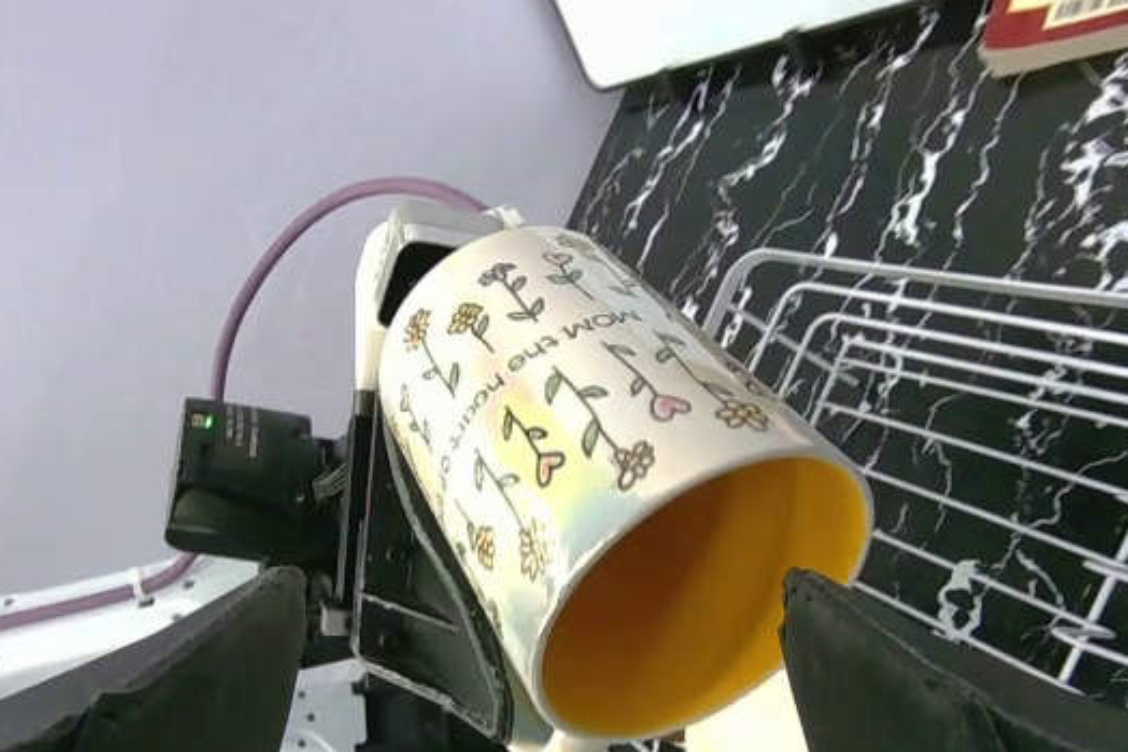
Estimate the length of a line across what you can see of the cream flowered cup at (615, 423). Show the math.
Real size: about 13.4 cm
Edge pixels: (542, 229), (721, 705)
Size in the image = sqrt((721 - 542)^2 + (705 - 229)^2) = 509 px
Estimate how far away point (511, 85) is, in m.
0.830
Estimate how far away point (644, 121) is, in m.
0.806
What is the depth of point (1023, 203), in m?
0.477
